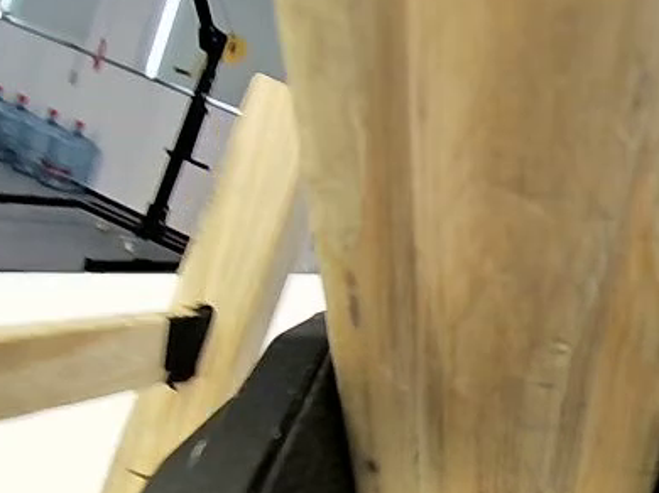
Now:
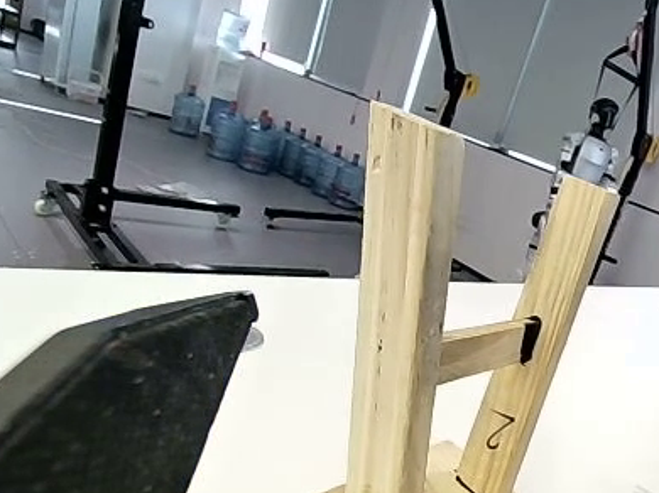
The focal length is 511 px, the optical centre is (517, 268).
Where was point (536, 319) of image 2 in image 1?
[205, 310]
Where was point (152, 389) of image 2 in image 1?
on the gripper
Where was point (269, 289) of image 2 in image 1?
out of view
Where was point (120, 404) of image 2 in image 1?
on the gripper
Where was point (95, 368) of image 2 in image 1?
on the gripper
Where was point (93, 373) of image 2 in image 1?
on the gripper
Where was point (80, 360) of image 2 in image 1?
on the gripper
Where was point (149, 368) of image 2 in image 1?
on the gripper
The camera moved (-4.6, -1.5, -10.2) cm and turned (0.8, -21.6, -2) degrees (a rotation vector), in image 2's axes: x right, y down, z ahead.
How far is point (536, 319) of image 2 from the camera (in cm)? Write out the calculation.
Same point in image 1: (205, 310)
Lens distortion: small
Without the rotation = (205, 310) rotated by (-0.8, 21.6, 2) degrees = (427, 305)
Parallax in x = 427 - 536 = -109 px
Pixels from centre = 427 - 517 = -90 px
Depth = (focal length × move right - pixels from centre × move ahead) / parallax = (511 × (-4.6) - (-90) × (-10.2)) / (-109) = (-2350.6 - 918) / (-109) = -3268.6 / (-109) = 30.0 cm
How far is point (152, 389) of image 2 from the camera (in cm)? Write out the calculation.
Same point in image 1: it moves with the camera, so can't triangulate
Depth ≈ 7.2 cm
